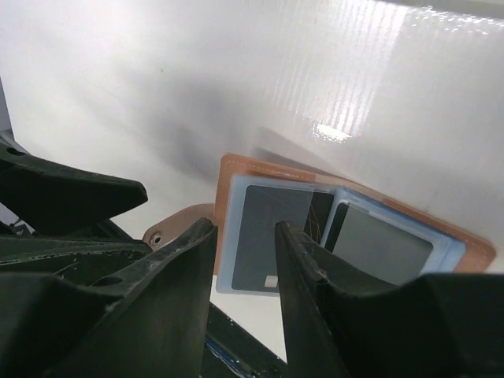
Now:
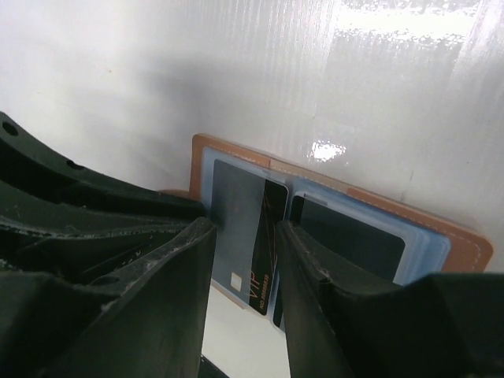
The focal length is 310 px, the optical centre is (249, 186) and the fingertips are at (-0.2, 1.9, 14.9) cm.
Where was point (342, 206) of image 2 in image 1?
[381, 214]
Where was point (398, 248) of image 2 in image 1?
[427, 251]
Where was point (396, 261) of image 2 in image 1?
[422, 260]
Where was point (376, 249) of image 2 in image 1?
[406, 249]
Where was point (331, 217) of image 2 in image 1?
[371, 223]
